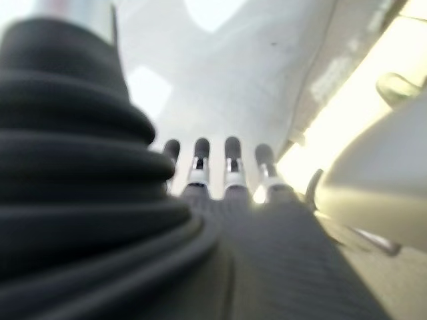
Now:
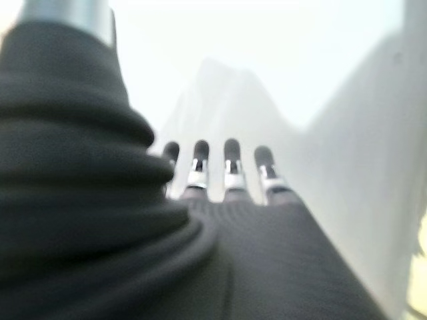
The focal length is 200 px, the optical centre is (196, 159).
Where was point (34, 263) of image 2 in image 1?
on the gripper
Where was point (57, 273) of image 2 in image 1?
on the gripper
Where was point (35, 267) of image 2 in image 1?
on the gripper
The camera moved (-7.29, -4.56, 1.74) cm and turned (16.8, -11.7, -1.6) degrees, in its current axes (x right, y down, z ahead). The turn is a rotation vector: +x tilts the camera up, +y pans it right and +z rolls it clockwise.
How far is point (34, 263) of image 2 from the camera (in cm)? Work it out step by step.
Same point in image 1: it moves with the camera, so can't triangulate
Depth by eye ≈ 4.0 cm
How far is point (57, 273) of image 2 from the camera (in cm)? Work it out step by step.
Same point in image 1: it moves with the camera, so can't triangulate
Depth by eye ≈ 4.2 cm
